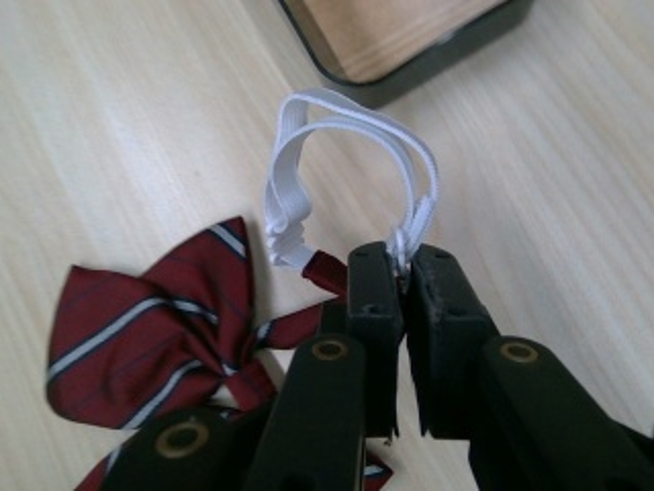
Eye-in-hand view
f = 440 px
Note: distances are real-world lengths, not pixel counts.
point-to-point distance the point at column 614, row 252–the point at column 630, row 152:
4cm
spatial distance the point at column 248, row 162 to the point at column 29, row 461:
16cm
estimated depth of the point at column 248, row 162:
19cm
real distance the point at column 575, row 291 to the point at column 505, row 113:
8cm
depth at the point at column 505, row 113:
18cm
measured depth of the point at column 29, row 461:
20cm
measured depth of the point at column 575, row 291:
17cm
